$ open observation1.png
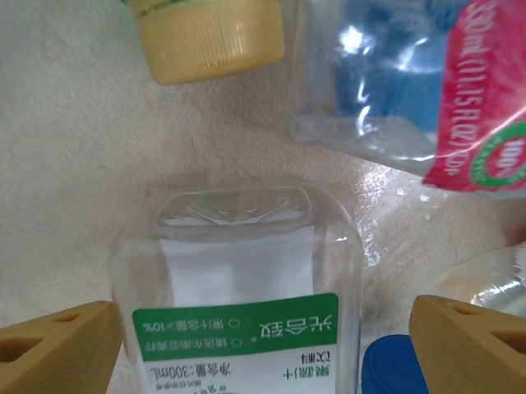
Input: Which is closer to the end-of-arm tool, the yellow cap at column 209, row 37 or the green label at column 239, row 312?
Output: the green label
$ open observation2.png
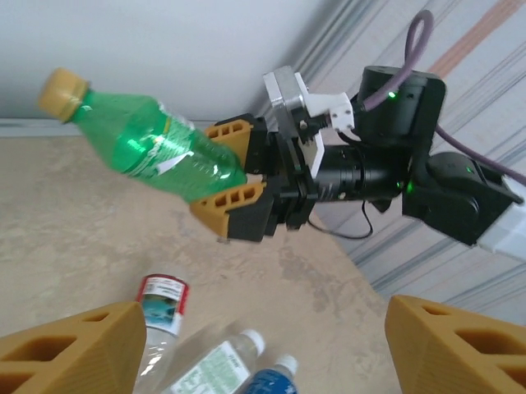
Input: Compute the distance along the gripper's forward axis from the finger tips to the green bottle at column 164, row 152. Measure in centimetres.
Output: 14.5 cm
